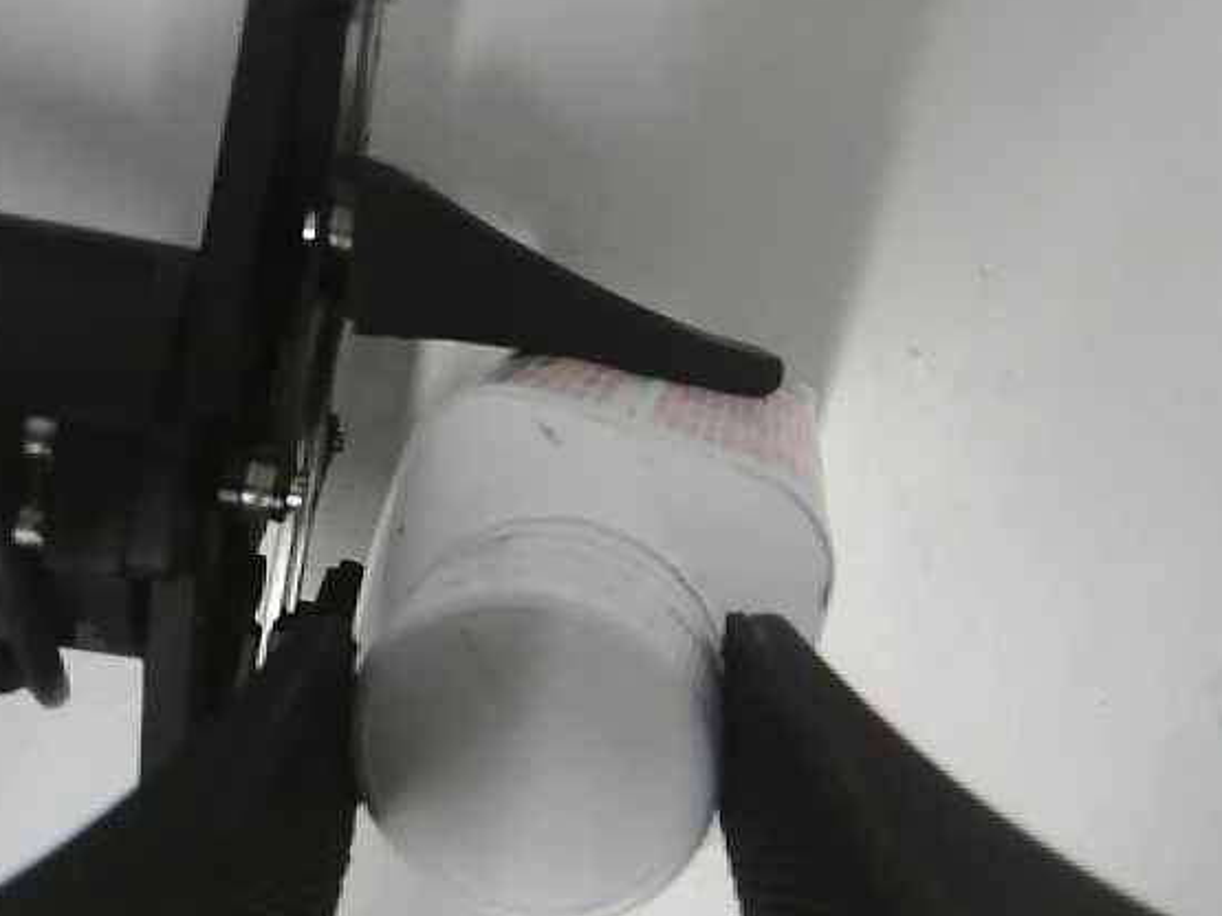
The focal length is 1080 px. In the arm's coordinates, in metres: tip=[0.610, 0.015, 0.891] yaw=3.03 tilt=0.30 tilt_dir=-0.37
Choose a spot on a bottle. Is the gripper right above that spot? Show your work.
Bottle: pixel (584, 511)
Going straight down, the gripper lands at: (542, 696)
Error right in the image: about -0.001 m
Error up in the image: about 0.014 m
Image right, in the arm's axes = (cos(yaw), sin(yaw)) = (cos(3.03), sin(3.03)) = (-0.994, 0.111)
Image up, in the arm's axes = (-sin(yaw), cos(yaw)) = (-0.111, -0.994)
Move = error right * image right + error up * image up = -0.001 * (-0.994, 0.111) + 0.014 * (-0.111, -0.994) = (-0.001, -0.014) m
Goal = tip + move = (0.610, 0.015) + (-0.001, -0.014) = (0.609, 0.001) m
Length of the move = sqrt((-0.001)^2 + (-0.014)^2) = 0.014 m
Lined up (within 0.02 m)? 0.014 < 0.02, so yes
